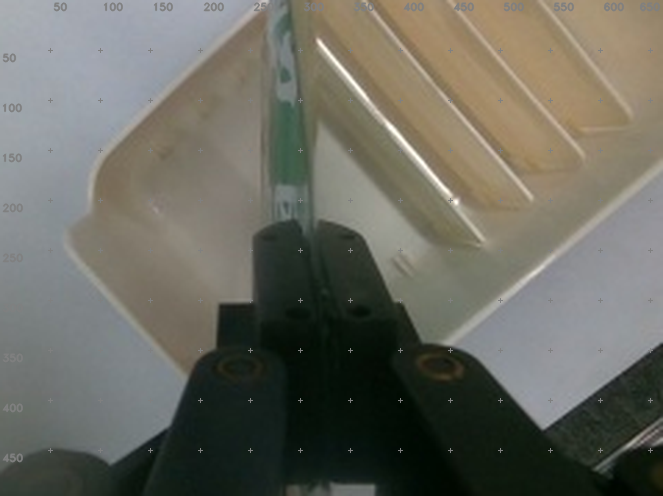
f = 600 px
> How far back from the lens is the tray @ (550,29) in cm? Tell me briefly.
26.0 centimeters, roughly.
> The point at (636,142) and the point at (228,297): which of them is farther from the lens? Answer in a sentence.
I think the point at (228,297).
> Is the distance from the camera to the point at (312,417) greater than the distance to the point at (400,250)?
No
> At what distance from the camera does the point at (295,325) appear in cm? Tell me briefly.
Roughly 8.5 centimeters.
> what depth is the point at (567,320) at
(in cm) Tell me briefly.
About 33.0 centimeters.
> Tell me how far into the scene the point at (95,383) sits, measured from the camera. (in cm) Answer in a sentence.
It's roughly 31.1 centimeters from the lens.
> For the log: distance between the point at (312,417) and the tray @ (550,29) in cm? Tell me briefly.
Approximately 22.9 centimeters.
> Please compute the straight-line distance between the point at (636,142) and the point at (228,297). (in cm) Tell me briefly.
Somewhere around 19.1 centimeters.
